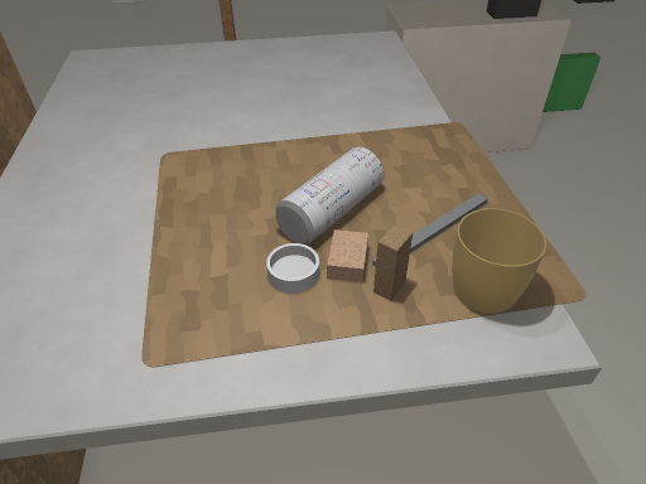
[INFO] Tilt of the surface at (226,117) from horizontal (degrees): 0°
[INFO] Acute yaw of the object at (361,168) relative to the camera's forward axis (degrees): 40°
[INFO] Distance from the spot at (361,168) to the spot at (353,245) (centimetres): 10 centimetres
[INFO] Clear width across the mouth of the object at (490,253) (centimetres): 7 centimetres
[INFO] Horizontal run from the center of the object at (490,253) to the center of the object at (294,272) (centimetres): 19 centimetres
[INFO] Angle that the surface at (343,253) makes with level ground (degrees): 0°
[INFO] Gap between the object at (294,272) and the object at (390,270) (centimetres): 6 centimetres
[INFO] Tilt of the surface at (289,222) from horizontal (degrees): 90°
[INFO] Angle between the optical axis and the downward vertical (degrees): 47°
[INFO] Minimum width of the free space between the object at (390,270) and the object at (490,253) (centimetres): 4 centimetres
